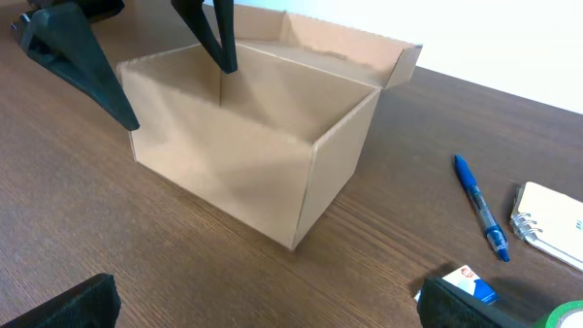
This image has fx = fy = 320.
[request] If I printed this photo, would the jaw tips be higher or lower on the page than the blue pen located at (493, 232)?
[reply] The jaw tips are lower in the photo.
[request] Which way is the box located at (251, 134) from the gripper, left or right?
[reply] Left.
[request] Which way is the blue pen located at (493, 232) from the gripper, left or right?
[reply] Right.
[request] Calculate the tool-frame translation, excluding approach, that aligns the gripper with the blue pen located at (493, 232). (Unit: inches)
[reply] Move the gripper 8.0 inches right and 3.8 inches down.
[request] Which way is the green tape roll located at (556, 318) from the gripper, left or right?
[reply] Right.
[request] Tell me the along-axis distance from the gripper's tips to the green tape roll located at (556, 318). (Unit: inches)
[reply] Approximately 2.6 inches.
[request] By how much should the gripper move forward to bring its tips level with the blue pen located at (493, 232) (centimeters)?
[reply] Roughly 16.8 centimeters ahead of the tips.
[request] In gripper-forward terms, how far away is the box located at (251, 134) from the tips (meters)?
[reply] The box located at (251, 134) is 0.139 meters ahead.
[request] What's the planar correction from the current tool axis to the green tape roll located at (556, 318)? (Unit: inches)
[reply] It's 6.8 inches right and 3.5 inches down.
